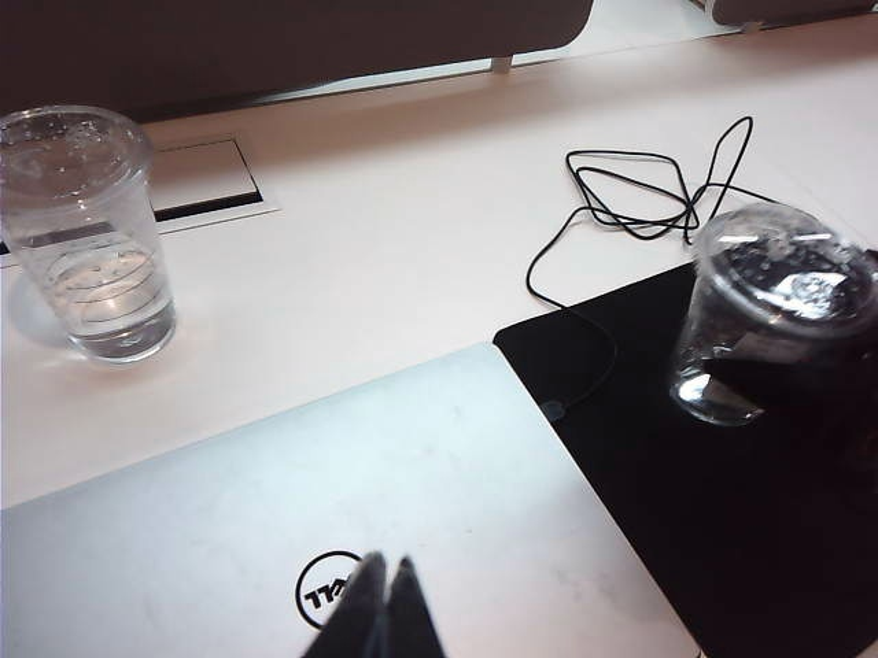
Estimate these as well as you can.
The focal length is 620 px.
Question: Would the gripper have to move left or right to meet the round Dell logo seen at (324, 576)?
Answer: left

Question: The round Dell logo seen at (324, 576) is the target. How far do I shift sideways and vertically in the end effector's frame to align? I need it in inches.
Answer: left by 2.4 in and down by 7.8 in

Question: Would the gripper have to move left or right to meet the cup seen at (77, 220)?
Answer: left

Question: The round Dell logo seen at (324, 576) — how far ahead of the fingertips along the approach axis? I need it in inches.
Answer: 6.4 in

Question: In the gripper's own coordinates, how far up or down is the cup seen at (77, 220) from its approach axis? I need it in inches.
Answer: down by 1.1 in

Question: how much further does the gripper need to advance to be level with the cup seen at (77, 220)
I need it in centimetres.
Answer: 24.3 cm

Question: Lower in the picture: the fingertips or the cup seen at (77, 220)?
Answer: the fingertips

